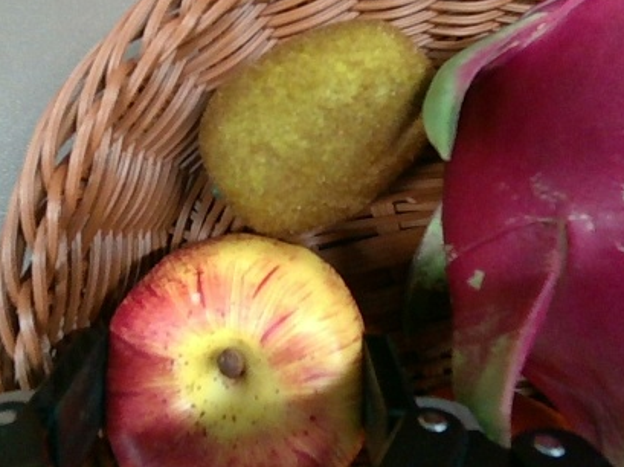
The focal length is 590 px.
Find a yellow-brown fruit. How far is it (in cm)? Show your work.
Position in the image: (305, 122)
Edge pixels: (214, 191), (429, 63)
Apparent size = √((429 − 214)² + (191 − 63)²) = 250 px
Physical size ≈ 6.5 cm
Distance = focal length × physical size / apparent size = 590 × 6.5 / 250 = 15.3 cm
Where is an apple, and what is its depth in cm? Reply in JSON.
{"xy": [237, 425], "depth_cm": 13.4}
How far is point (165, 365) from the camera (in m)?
0.136
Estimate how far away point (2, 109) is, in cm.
20.1
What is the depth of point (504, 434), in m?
0.120
